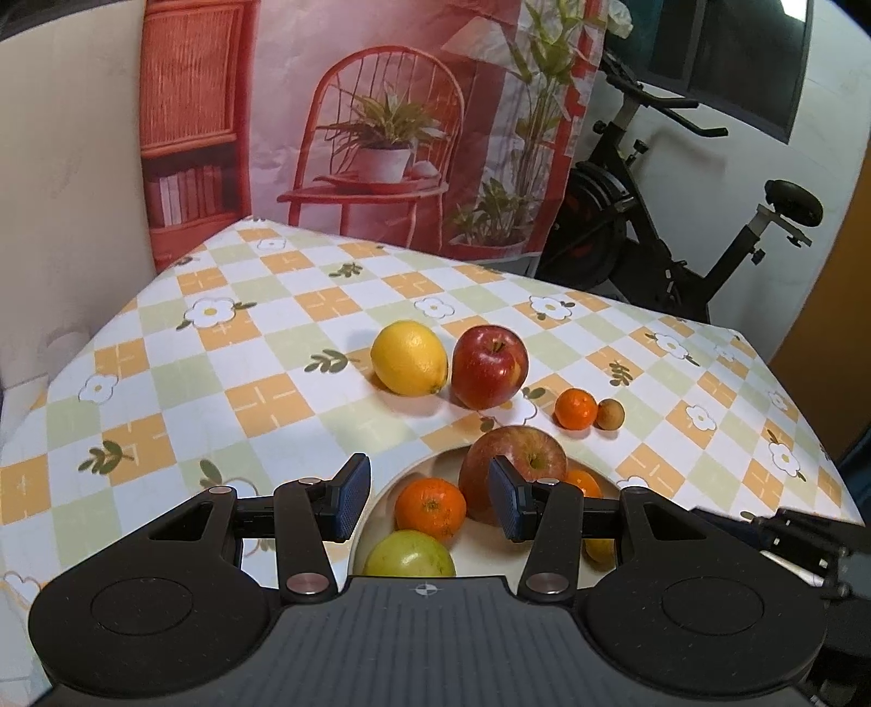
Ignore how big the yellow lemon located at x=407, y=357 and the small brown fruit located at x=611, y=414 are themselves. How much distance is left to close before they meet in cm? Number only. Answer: 14
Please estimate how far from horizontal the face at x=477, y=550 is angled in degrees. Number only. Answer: 5
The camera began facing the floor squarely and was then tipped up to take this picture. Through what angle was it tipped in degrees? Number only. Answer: 53
